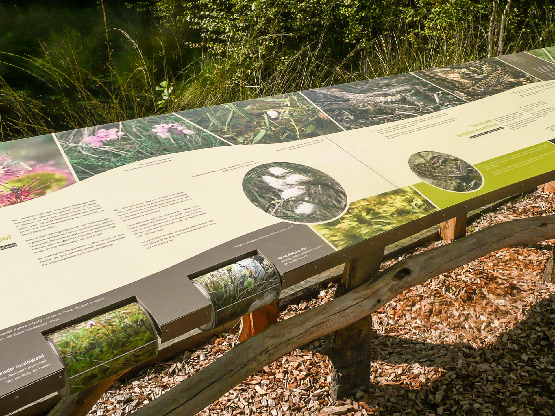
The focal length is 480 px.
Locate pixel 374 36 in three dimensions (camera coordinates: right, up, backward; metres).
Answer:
(1.41, 2.50, -7.05)

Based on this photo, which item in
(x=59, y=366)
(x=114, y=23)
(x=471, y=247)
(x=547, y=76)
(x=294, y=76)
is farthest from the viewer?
(x=114, y=23)

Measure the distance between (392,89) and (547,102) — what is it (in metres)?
0.74

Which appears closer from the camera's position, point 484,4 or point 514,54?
point 514,54

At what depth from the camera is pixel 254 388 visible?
87.7 inches

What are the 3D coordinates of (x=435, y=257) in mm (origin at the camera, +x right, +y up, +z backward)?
(608, -191, -1881)

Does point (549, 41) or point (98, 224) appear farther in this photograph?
point (549, 41)

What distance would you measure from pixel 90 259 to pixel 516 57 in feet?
9.11

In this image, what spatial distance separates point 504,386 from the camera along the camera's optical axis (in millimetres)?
2219

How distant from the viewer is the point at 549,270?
9.59 feet

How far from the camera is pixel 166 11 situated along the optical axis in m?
6.54

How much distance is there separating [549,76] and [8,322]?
2.84 metres

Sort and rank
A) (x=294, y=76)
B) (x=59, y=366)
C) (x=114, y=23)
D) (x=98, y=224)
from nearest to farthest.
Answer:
1. (x=59, y=366)
2. (x=98, y=224)
3. (x=294, y=76)
4. (x=114, y=23)

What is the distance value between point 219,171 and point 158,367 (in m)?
1.24

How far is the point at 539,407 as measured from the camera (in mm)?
2120

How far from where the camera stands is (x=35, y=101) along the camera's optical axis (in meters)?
3.69

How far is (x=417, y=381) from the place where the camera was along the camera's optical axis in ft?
7.39

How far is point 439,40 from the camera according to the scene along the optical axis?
5805 mm

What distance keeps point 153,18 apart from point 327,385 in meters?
5.93

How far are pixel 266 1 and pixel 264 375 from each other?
4467mm

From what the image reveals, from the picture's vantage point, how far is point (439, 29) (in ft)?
18.3

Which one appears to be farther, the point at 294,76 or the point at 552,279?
the point at 294,76

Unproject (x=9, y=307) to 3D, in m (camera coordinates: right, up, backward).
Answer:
(-0.58, -0.21, -1.02)
